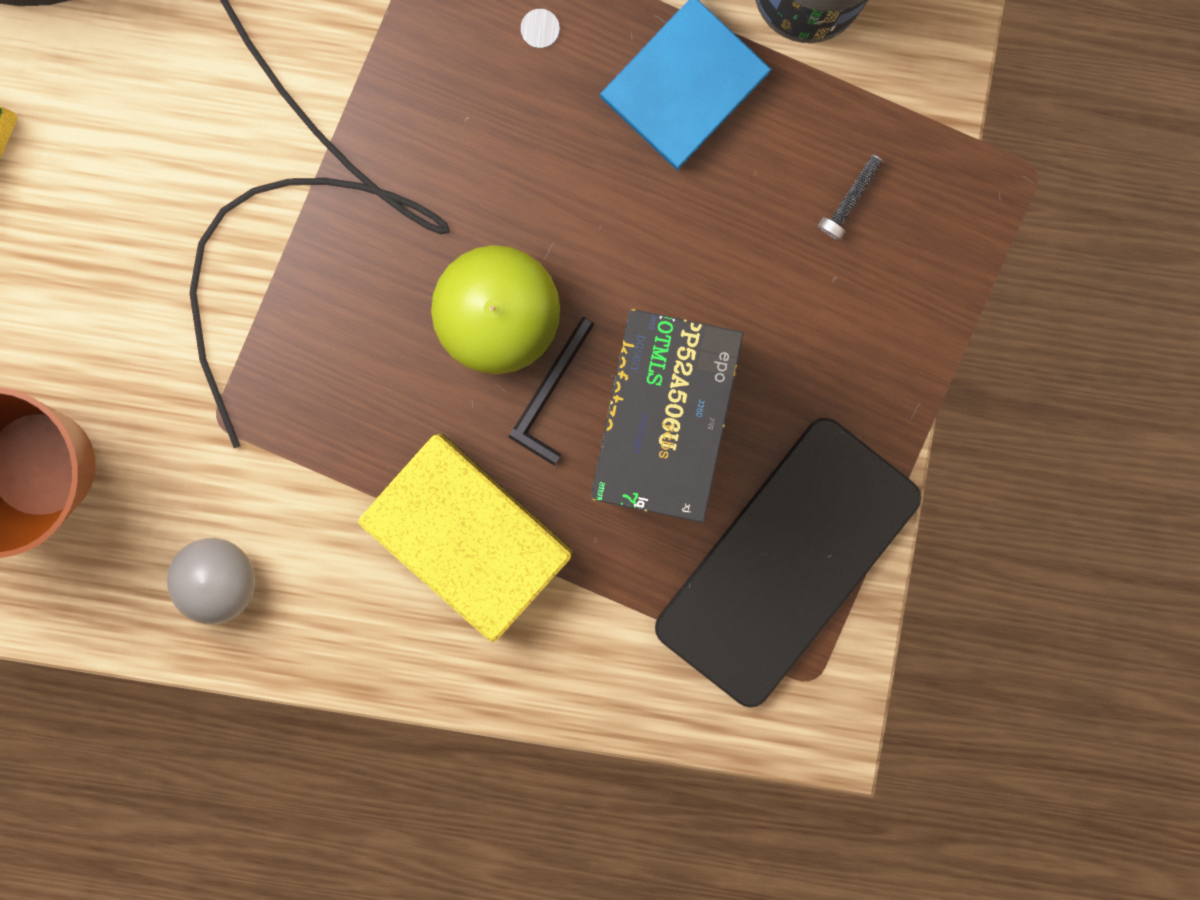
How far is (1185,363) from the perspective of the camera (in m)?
1.998

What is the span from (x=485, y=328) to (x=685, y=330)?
13.0cm

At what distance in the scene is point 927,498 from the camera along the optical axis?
2004 mm

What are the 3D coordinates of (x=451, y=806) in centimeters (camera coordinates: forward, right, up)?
(201.6, -13.0, -31.3)

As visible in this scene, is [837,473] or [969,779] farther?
[969,779]

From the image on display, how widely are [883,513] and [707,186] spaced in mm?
209

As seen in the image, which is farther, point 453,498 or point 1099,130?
point 1099,130

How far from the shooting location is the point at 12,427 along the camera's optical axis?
129.8 centimetres

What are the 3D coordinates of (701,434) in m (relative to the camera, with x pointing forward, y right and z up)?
(1.158, 0.051, 0.008)

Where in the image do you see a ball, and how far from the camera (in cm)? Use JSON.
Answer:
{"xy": [211, 581], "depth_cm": 125.6}

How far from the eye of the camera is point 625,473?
1.159 m

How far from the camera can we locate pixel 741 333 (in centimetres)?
115.6

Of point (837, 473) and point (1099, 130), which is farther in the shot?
point (1099, 130)

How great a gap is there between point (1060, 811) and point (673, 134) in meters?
0.960

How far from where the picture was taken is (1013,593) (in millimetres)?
2006

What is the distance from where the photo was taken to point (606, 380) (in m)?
1.298

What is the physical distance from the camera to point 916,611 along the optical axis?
2.007m

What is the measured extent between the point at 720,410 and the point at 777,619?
183 millimetres

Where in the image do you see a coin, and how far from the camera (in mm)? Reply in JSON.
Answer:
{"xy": [540, 28], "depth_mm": 1289}
